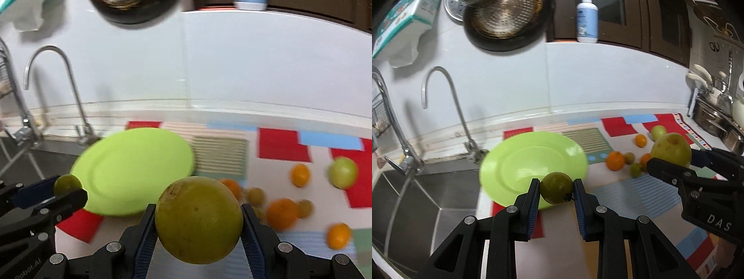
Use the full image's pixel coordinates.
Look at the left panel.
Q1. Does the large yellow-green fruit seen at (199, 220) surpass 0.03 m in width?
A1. yep

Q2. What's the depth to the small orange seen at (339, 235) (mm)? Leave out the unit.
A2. 185

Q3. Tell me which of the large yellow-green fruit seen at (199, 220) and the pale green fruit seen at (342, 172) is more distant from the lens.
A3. pale green fruit

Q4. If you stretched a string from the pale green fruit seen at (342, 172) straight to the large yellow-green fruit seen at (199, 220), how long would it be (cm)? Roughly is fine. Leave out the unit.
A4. 28

